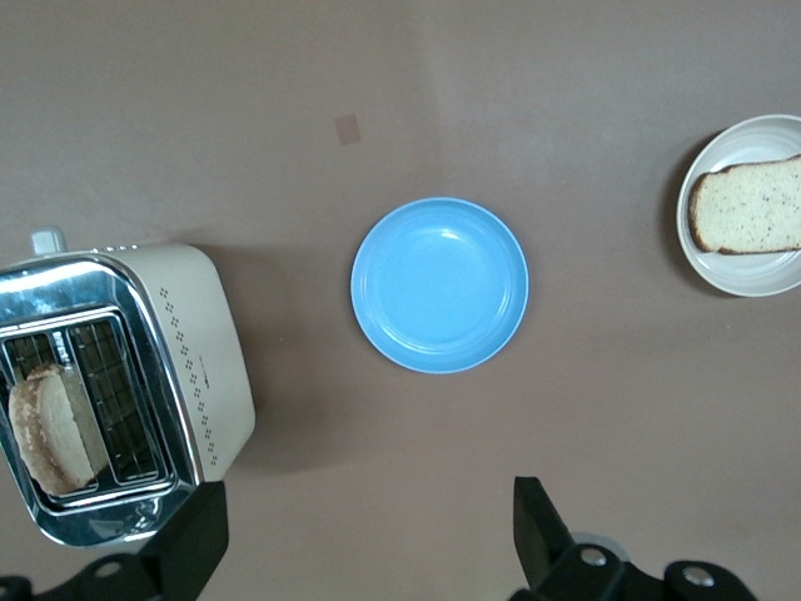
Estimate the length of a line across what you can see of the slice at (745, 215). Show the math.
Real span ≈ 9.9 cm
Endpoints: (745, 164), (745, 253)
Span in pixels = 253 - 164 = 89 px
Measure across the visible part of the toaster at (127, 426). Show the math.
Real span ≈ 25.5 cm
Endpoints: (127, 247), (127, 541)
Span in pixels = 541 - 247 = 294 px
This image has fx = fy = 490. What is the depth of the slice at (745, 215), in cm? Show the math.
Distance from the camera = focal length * real span / span in pixels = 490 * 9.9 / 89 = 54.5 cm
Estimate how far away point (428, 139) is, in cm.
53.8
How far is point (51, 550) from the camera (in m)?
0.613
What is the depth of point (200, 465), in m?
0.419
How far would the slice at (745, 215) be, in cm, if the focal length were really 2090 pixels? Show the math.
Distance from the camera = focal length * real span / span in pixels = 2090 * 9.9 / 89 = 232.5 cm
